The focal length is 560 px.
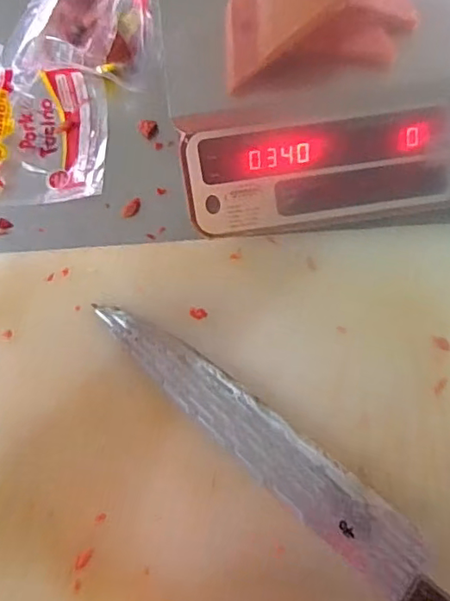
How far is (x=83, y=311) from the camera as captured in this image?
1.506 feet

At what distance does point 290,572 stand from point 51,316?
255 millimetres

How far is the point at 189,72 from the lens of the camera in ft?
1.34

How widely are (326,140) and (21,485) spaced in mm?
342

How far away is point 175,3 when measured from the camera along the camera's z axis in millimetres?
415

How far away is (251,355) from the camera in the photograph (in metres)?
0.44

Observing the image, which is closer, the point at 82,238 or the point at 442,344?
the point at 442,344

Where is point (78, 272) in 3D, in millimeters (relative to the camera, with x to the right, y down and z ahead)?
(-119, -25, 464)

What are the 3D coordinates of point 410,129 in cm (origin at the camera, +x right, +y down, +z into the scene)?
(14.5, -13.3, 41.7)

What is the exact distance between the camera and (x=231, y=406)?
16.40 inches

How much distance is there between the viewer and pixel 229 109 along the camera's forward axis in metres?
0.41

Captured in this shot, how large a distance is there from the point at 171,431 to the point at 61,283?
0.485ft

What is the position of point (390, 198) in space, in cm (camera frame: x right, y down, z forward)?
(13.4, -8.3, 44.0)

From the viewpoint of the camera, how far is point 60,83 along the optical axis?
52.2 centimetres

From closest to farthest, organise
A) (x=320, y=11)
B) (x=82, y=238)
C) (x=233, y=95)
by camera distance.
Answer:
(x=320, y=11) → (x=233, y=95) → (x=82, y=238)

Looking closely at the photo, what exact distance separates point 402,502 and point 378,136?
0.27 metres

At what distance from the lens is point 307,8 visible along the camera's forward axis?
361 mm

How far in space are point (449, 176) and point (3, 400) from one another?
386mm

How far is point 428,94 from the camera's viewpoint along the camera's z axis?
1.323ft

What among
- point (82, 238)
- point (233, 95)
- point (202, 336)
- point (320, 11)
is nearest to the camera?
point (320, 11)

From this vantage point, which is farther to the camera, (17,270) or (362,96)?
(17,270)

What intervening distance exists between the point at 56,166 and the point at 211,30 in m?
0.20

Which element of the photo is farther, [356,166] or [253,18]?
[356,166]
